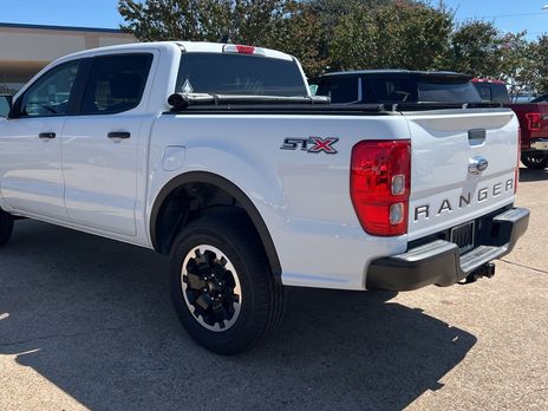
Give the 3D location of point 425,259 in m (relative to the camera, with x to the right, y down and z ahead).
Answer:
(0.78, 0.28, 3.04)

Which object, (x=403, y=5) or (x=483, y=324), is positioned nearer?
(x=483, y=324)

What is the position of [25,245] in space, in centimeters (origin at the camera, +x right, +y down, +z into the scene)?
(-270, 43, 630)

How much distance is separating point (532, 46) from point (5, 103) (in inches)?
1012

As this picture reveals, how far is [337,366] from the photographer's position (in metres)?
3.63

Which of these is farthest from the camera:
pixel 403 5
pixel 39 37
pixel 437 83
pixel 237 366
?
pixel 39 37

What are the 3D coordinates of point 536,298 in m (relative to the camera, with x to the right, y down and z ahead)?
(2.14, 0.75, 4.83)

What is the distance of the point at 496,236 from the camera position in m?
3.90

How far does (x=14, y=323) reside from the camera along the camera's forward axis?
4.18 meters

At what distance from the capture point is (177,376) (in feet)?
11.4

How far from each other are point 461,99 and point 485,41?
13686mm

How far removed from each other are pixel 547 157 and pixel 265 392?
1161 cm

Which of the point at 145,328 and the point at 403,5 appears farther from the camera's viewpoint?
the point at 403,5

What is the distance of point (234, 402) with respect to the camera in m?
3.20

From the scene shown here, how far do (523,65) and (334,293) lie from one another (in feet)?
74.3

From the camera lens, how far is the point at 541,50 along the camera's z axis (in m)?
25.8

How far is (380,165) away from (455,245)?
0.74 metres

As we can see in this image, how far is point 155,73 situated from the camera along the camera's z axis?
418 centimetres

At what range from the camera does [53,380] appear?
11.1 ft

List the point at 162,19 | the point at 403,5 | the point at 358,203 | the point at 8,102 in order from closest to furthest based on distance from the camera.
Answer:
the point at 358,203 < the point at 8,102 < the point at 162,19 < the point at 403,5

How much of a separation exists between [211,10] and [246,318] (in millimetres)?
15395

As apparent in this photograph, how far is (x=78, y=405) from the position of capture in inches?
124

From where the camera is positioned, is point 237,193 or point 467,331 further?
point 467,331
